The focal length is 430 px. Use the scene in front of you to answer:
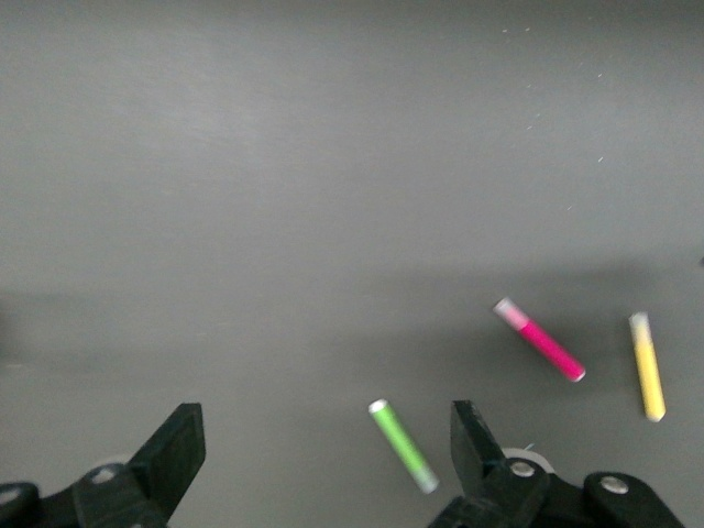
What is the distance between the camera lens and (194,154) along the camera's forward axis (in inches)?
17.05

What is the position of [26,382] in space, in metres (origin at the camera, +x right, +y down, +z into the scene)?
(-0.373, 0.129, 0.479)

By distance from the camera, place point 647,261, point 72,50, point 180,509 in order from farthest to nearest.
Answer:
point 180,509, point 647,261, point 72,50

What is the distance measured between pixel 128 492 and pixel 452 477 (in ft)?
1.612

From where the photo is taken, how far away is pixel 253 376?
18.99 inches

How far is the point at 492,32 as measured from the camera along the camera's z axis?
1.359 feet

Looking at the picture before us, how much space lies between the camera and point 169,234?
449mm

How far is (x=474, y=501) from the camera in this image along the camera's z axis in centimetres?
8.7

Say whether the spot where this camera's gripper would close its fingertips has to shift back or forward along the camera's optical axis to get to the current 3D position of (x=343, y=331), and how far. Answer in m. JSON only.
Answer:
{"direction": "forward", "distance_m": 0.309}

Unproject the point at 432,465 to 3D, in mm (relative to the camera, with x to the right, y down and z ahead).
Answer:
(93, 236, 509)

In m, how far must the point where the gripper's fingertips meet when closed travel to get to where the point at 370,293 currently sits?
0.304

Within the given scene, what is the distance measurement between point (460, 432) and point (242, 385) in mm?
392

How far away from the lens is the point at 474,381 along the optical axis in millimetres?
488

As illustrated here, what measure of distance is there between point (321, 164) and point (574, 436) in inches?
16.96

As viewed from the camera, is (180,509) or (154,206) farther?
(180,509)

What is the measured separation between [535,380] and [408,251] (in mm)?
212

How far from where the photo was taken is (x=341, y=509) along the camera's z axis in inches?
20.43

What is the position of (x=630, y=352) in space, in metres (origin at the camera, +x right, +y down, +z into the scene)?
(0.315, 0.096, 0.483)

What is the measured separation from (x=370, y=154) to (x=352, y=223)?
0.073 meters

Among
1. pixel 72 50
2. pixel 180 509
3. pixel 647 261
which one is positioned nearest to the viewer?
pixel 72 50

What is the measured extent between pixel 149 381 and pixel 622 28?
2.033 feet

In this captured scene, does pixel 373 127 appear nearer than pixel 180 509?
Yes

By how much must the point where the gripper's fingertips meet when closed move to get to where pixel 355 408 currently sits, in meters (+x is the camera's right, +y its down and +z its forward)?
(0.011, 0.100, 0.328)

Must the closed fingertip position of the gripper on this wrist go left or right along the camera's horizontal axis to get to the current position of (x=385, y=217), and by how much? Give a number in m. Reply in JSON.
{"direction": "right", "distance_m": 0.042}

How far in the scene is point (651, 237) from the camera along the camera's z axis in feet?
1.500

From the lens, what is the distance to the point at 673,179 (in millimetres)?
445

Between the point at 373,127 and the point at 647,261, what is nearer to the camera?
the point at 373,127
